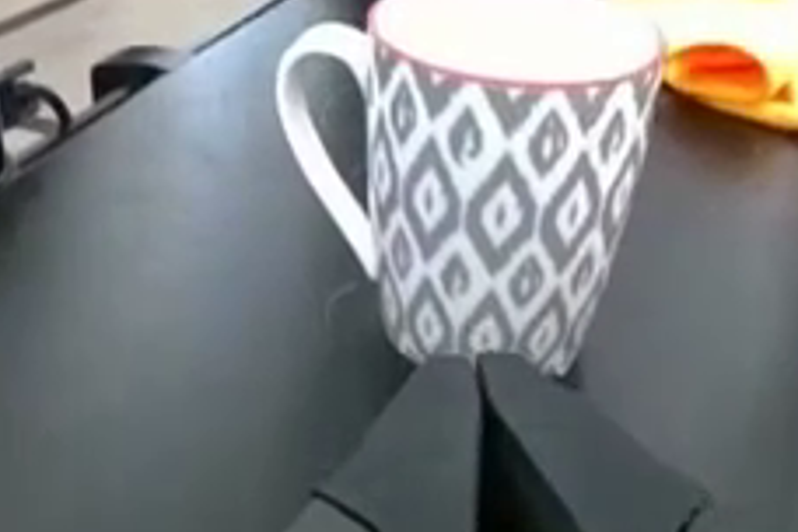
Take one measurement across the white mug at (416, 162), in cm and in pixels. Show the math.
Physical size ≈ 10.7 cm
Opposite edges: (292, 145), (632, 194)
Size in pixels = √((632 - 292)² + (194 - 145)²) = 344 px
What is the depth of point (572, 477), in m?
0.076
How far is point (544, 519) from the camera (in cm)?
7.7
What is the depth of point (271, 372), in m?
0.354
